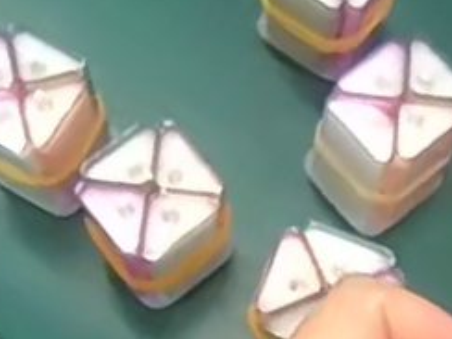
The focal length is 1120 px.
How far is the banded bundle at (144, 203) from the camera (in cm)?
32.3
